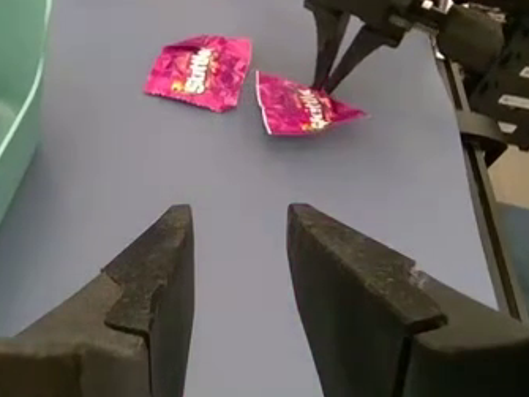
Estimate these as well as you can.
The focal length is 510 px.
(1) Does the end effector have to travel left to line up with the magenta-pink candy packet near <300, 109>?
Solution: no
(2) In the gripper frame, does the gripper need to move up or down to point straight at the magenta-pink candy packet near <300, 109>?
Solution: down
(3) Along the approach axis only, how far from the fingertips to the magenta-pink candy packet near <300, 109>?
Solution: about 10.8 inches
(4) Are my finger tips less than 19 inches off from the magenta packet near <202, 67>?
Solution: yes
